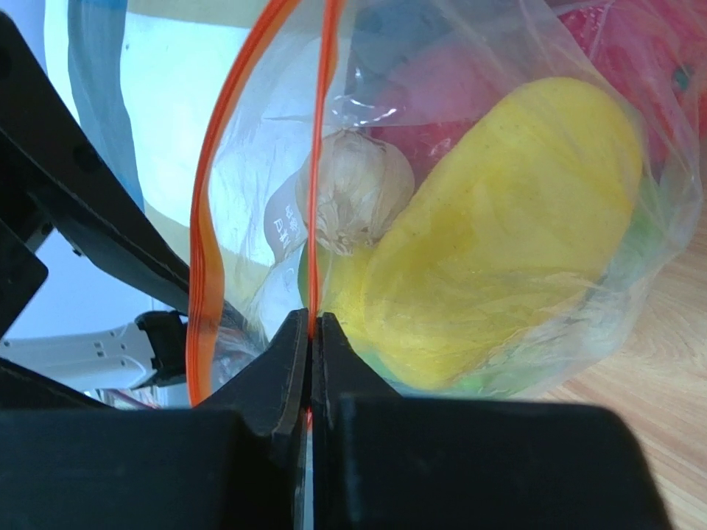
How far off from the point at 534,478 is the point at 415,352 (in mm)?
136

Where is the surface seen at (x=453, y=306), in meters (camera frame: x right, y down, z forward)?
(0.033, 0.014, 0.166)

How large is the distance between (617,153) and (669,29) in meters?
0.101

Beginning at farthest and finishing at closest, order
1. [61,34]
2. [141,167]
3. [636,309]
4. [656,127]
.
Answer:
[61,34] → [141,167] → [636,309] → [656,127]

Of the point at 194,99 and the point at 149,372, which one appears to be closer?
the point at 194,99

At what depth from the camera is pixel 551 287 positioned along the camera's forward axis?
0.168 metres

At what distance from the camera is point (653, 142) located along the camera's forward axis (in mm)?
221

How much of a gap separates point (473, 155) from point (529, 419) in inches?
5.30

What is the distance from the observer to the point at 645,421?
283mm

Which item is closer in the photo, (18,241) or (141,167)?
(18,241)

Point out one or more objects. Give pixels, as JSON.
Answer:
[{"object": "thin orange-red zipper strip", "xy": [314, 169]}]

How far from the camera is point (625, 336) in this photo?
10.88 inches

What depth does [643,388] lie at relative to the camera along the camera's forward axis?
0.280 meters

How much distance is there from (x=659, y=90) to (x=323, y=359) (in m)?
0.210

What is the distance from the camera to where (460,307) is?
16.6cm

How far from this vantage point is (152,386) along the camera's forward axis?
0.534 metres

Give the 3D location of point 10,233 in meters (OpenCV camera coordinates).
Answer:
(-0.113, -0.010, 0.146)

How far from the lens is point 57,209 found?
0.457ft
